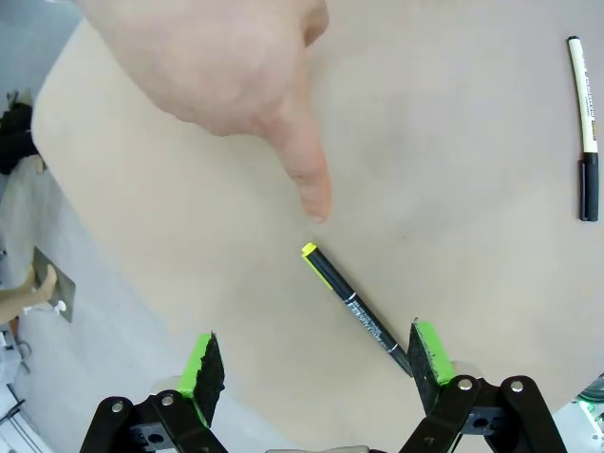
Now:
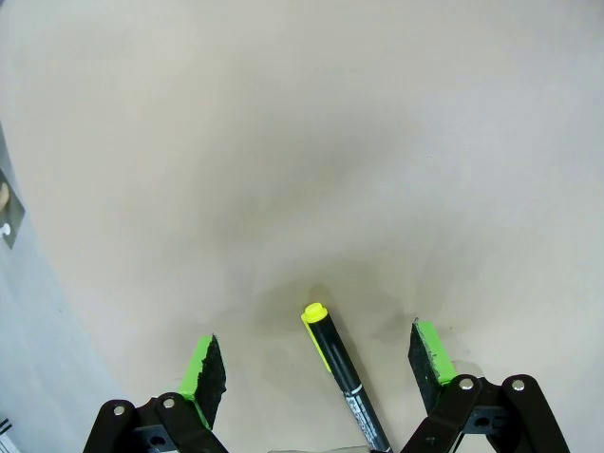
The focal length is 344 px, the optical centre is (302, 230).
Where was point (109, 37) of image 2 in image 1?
[132, 115]
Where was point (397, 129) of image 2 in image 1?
[324, 120]
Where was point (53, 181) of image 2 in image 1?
[119, 220]
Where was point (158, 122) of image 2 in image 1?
[182, 160]
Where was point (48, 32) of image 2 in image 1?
[84, 121]
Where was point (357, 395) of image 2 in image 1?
[354, 300]
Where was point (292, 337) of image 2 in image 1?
[302, 272]
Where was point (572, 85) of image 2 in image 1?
[438, 44]
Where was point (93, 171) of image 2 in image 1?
[147, 204]
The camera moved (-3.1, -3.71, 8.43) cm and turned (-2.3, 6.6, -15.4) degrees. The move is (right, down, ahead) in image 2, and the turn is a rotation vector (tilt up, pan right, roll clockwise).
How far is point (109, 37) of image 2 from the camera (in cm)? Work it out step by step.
In image 1: (132, 115)
Lens distortion: too large to triangulate
Depth: about 15.0 cm
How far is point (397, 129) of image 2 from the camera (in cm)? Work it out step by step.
In image 1: (324, 120)
Lens distortion: small
Without the rotation = (324, 120) rotated by (2.3, -6.6, 15.4) degrees = (315, 110)
Parallax in x = 315 - 397 = -82 px
Pixels from centre = 315 - 302 = 13 px
Depth = (focal length * move right - pixels from centre * move ahead) / parallax = (344 * (-3.1) - 13 * 8.43) / (-82) = (-1066.4 - 109.59) / (-82) = -1175.99 / (-82) = 14.3 cm
